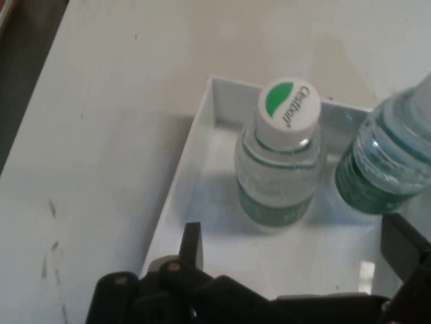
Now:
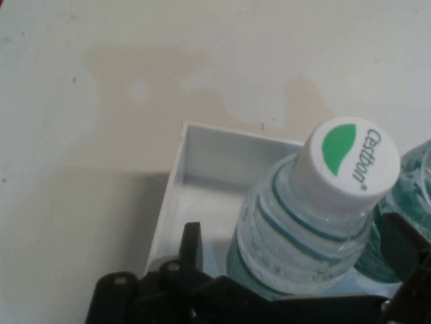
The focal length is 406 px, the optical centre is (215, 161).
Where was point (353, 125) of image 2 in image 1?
[291, 83]
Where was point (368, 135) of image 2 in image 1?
[300, 90]
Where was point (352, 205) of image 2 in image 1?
[284, 138]
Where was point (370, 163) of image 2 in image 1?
[296, 109]
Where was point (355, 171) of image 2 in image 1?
[285, 115]
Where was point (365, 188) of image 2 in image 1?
[289, 126]
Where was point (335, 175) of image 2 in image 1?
[271, 117]
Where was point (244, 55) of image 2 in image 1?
[280, 12]
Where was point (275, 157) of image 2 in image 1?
hidden
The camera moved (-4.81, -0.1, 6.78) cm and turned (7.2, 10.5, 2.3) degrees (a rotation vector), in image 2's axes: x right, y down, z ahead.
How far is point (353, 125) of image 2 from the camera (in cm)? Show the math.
Match in image 1: (291, 83)
Lens distortion: small
Corrected for the turn = (291, 83) rotated by (-7.2, -10.5, -2.3) degrees = (213, 134)
Parallax in x = 213 - 353 = -140 px
Pixels from centre = 213 - 215 = -2 px
Depth = (focal length * move right - pixels from centre * move ahead) / parallax = (406 * (-4.81) - (-2) * 6.78) / (-140) = (-1952.86 - (-13.56)) / (-140) = -1939.3 / (-140) = 13.9 cm
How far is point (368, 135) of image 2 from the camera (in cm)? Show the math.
Match in image 1: (300, 90)
Lens distortion: small
Corrected for the turn = (300, 90) rotated by (-7.2, -10.5, -2.3) degrees = (222, 141)
Parallax in x = 222 - 368 = -146 px
Pixels from centre = 222 - 215 = 7 px
Depth = (focal length * move right - pixels from centre * move ahead) / parallax = (406 * (-4.81) - 7 * 6.78) / (-146) = (-1952.86 - 47.46) / (-146) = -2000.32 / (-146) = 13.7 cm
